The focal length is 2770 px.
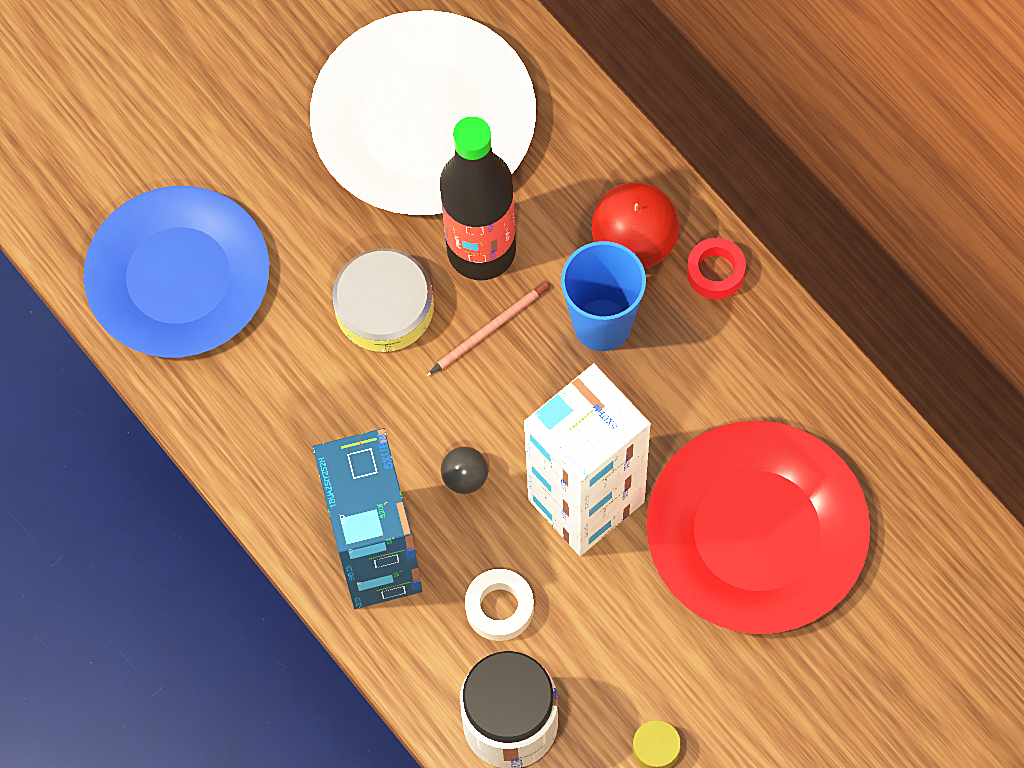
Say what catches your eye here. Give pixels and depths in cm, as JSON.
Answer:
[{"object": "cylinder", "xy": [656, 745], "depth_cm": 222.7}, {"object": "ball", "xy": [464, 470], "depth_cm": 229.4}]

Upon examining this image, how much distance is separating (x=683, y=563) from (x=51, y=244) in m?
0.619

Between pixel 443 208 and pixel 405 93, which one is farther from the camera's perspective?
pixel 405 93

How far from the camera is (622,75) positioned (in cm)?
292.5

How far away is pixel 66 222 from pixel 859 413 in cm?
70.7

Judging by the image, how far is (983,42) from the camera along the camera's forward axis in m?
2.149

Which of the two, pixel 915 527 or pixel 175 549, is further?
pixel 175 549

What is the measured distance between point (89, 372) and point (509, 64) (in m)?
0.846

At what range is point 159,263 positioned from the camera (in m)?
2.402

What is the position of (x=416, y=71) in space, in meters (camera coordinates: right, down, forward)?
(-0.085, -0.277, 2.461)

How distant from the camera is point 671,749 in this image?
7.303 feet

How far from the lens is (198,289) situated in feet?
7.852

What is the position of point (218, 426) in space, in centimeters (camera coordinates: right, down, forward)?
(-24.9, 3.6, 235.3)

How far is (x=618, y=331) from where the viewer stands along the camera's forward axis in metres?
2.318

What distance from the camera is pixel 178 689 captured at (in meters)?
2.968

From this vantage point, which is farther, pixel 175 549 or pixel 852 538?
pixel 175 549

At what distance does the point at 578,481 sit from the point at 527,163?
1.344ft

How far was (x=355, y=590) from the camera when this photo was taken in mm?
2245
